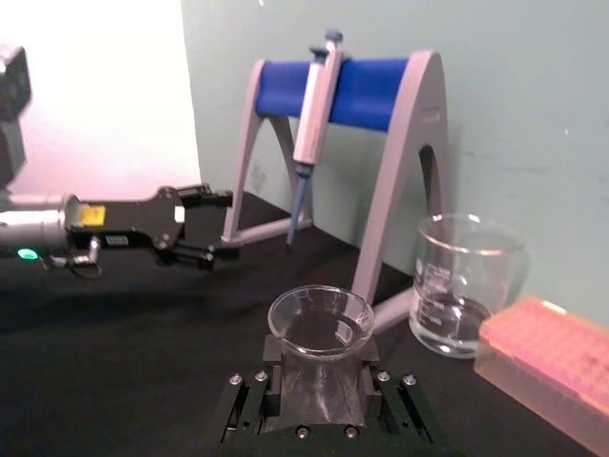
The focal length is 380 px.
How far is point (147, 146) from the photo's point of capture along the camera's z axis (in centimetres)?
102.1

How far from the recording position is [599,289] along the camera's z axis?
0.333 metres

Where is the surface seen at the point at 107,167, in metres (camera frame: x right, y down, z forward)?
(-0.517, -0.163, 0.987)

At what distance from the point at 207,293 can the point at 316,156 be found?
8.51 inches

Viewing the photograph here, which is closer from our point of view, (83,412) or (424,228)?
(83,412)

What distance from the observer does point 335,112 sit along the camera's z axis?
1.334 ft

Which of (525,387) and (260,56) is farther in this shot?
(260,56)

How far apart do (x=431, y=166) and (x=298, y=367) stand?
0.293m

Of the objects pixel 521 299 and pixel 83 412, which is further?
pixel 521 299

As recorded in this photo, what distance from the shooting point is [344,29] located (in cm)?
51.2

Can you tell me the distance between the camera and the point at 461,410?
307 mm

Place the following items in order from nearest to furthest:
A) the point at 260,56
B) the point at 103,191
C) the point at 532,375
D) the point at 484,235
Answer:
the point at 532,375
the point at 484,235
the point at 260,56
the point at 103,191

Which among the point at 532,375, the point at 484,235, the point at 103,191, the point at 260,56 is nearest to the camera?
the point at 532,375

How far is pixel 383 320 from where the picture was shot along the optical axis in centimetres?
39.9

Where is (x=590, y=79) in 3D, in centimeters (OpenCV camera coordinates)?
(23.5, -12.2, 30.3)

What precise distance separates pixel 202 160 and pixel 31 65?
1.442 ft

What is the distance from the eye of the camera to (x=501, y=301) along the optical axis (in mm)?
351

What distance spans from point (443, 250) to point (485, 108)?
162 millimetres

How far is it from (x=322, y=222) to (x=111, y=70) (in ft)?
2.235

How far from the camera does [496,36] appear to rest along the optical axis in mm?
354

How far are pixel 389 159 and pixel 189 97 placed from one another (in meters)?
0.849

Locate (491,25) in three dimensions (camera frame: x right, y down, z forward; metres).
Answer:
(0.181, -0.195, 0.355)

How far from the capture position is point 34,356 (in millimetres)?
364
